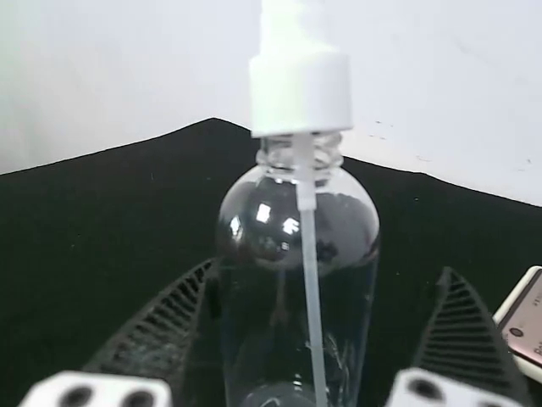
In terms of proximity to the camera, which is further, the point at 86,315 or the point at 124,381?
the point at 86,315

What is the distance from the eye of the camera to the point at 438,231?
27.1 cm

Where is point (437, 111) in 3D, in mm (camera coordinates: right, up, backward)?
(165, 84, -373)

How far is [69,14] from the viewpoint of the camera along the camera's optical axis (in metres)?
0.70

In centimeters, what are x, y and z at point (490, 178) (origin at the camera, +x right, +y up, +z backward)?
(20.6, 1.8, -35.5)

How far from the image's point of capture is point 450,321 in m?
0.09

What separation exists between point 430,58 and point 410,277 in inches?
9.15

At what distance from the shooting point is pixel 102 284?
8.35 inches

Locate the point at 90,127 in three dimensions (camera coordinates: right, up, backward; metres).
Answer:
(-0.387, 0.155, -0.848)

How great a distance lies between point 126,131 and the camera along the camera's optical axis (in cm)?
75.6

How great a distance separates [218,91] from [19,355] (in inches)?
17.13

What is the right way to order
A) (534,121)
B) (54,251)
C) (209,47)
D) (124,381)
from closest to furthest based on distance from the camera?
(124,381), (54,251), (534,121), (209,47)

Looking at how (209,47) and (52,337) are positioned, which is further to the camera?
(209,47)

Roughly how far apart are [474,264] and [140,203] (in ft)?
0.77

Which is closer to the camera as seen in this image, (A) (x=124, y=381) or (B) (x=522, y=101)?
(A) (x=124, y=381)

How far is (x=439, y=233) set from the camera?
26.8 centimetres

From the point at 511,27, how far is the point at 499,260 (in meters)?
0.20

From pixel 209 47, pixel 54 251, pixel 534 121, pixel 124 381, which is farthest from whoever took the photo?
pixel 209 47

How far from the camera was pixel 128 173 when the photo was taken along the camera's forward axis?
344mm

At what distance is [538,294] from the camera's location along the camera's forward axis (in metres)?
0.19

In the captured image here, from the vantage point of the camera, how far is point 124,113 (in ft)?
2.39

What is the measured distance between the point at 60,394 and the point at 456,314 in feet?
0.29

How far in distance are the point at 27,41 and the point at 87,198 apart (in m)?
0.75
